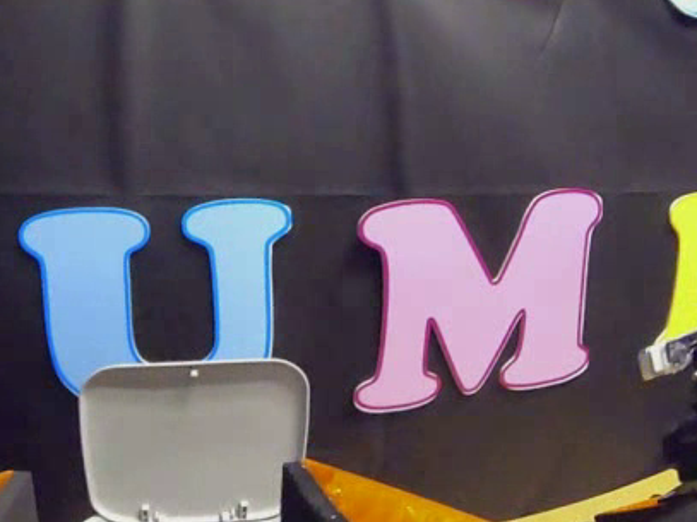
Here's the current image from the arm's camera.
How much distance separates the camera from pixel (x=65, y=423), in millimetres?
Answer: Pixel (x=65, y=423) sits about 626 mm away.
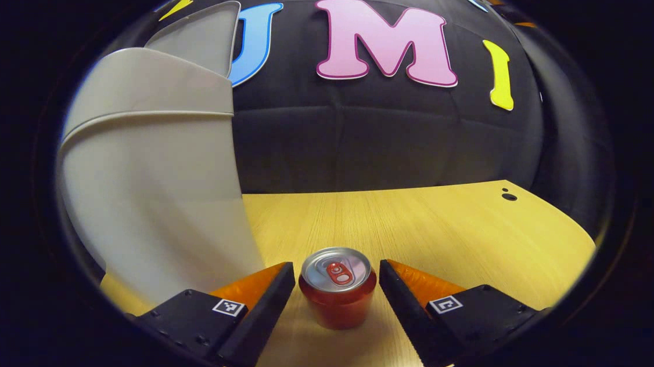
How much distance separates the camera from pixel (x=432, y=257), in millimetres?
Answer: Pixel (x=432, y=257) sits about 249 mm away.
